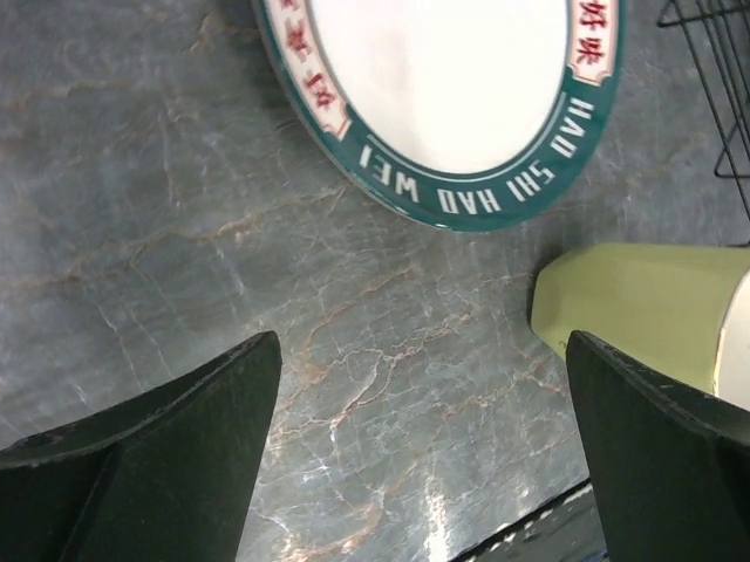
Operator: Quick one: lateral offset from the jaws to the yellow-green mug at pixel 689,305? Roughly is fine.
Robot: 11 centimeters to the right
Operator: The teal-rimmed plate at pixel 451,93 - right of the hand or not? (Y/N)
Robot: Y
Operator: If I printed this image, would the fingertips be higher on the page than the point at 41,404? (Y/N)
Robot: Y
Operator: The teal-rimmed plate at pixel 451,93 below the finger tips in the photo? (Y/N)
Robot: N
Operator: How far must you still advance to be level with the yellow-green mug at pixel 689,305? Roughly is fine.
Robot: 4 centimeters
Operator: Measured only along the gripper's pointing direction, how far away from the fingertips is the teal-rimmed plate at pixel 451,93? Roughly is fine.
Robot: 14 centimeters
